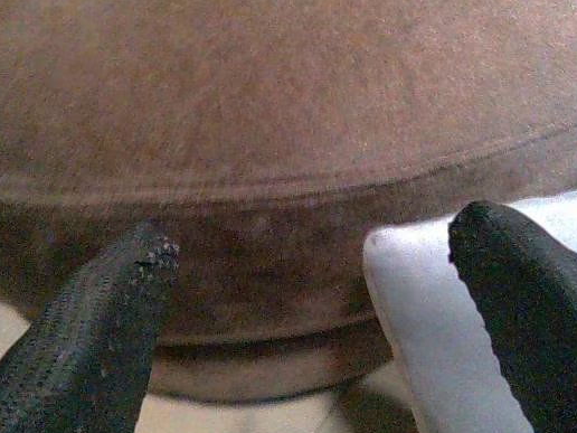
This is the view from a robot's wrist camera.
Prompt: Looking at this photo, what's the depth of the spot at pixel [123, 253]? Use a full sentence.
Response: Judging by eye, the spot at pixel [123, 253] is 0.085m from the camera.

Prompt: what depth is the spot at pixel [481, 186] at
Use a full sentence.
Response: The scene depth at the spot at pixel [481, 186] is 0.196m.

Prompt: Determine the distance from the spot at pixel [130, 18] to the spot at pixel [204, 228]. Use a full sentence.
Response: Measured in 3D, the distance from the spot at pixel [130, 18] to the spot at pixel [204, 228] is 0.100m.

Prompt: what is distance of the spot at pixel [306, 156] to the camera
Use a full sentence.
Response: The estimated depth of the spot at pixel [306, 156] from the camera is 0.181m.

Prompt: Guess how far the spot at pixel [130, 18] is from the lens. Use a full sentence.
Response: The distance between the lens and the spot at pixel [130, 18] is 0.198m.

Prompt: Find the depth of the spot at pixel [204, 228]. Use a full sentence.
Response: The spot at pixel [204, 228] has a depth from the camera of 0.185m.

Prompt: Camera-to-spot at pixel [88, 25] range? Use a full sentence.
Response: The depth of the spot at pixel [88, 25] is 0.200m.

